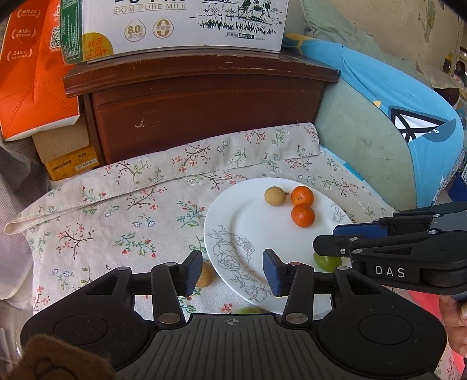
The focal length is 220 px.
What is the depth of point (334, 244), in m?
0.166
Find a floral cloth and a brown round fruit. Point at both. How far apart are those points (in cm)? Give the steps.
Floral cloth: pixel (131, 222), depth ≈ 25.6 cm
Brown round fruit: pixel (275, 195), depth ≈ 28.6 cm
Offset in the image plane ≈ 18.9 cm
Depth offset = 28.6 - 25.6 = 3.0 cm
Distance = √(offset in the image plane² + depth offset²) = √(18.9² + 3.0²) = 19.1 cm
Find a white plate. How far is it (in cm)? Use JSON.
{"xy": [262, 233], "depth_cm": 26.3}
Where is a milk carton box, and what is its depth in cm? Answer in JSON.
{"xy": [181, 26], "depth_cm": 23.8}
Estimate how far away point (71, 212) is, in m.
0.247
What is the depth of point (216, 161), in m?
0.342
